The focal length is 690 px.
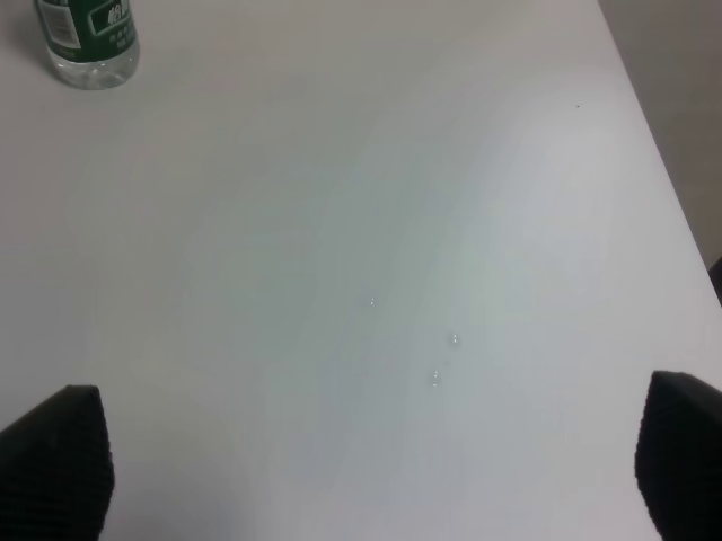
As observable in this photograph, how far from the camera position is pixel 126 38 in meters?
0.445

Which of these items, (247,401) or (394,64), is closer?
(247,401)

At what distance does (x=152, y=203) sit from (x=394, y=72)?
0.202 metres

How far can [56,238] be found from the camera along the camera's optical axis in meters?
0.393

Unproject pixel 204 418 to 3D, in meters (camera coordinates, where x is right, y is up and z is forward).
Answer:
(-0.078, -0.072, 0.340)

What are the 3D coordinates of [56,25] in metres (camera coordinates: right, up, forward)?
(-0.184, 0.149, 0.418)

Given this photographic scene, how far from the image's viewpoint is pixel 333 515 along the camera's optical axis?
0.319 meters

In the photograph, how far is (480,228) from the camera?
1.401ft

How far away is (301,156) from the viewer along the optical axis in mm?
447

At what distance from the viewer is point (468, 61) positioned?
51.8 cm

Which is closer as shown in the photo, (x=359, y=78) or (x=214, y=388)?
(x=214, y=388)

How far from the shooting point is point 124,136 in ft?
1.453

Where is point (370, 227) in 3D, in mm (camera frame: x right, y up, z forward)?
(4, 27, 419)

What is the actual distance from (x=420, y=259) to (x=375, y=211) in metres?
0.044

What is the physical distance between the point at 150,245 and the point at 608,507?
280 millimetres

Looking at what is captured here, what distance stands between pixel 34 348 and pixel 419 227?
22.4 cm

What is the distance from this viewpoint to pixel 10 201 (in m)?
0.405

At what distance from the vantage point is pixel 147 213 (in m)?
0.409

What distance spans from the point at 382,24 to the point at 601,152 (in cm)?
19.4

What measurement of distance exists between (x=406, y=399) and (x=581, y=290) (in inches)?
5.13
